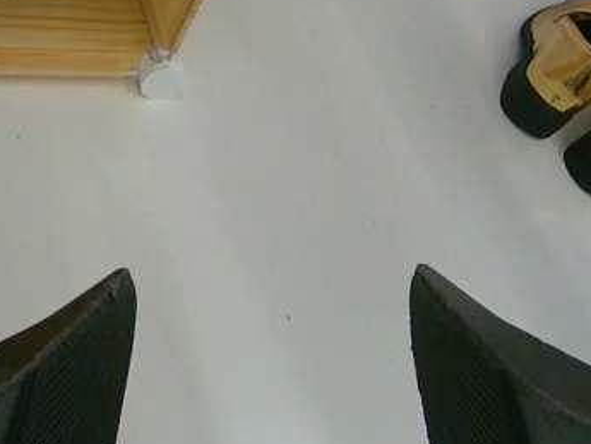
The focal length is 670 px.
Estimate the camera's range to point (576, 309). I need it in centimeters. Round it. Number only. 60
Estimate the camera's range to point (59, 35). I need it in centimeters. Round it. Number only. 46
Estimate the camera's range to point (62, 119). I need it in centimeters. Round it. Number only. 45
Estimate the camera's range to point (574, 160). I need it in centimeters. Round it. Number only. 69
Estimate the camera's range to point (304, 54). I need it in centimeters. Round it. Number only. 59
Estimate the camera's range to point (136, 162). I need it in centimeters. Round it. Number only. 46
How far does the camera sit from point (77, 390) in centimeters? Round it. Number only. 11
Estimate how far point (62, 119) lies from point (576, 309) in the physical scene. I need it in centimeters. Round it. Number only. 46
